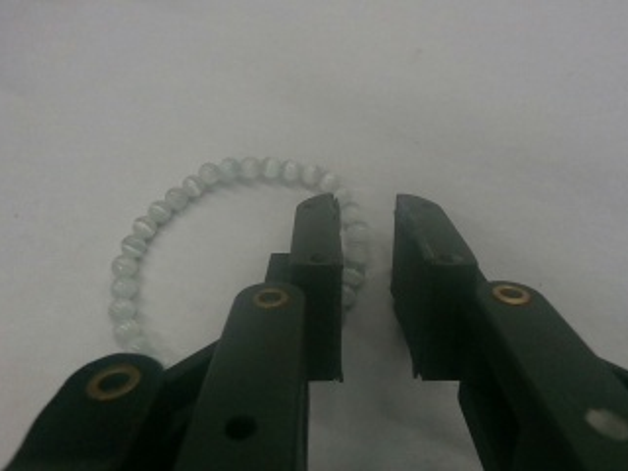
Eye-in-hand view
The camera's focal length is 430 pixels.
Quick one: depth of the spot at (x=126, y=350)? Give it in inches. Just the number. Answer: 4.1
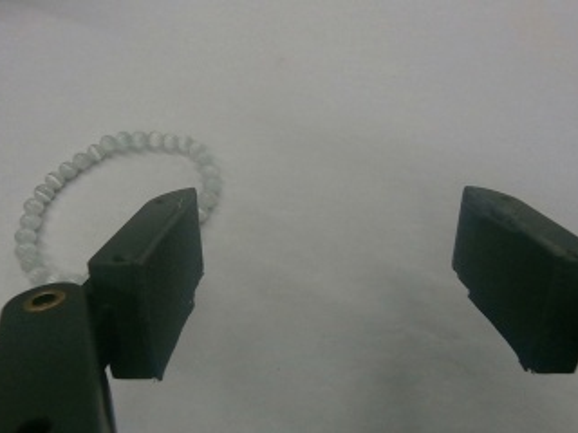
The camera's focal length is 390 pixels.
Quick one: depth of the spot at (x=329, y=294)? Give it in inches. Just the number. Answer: 4.9
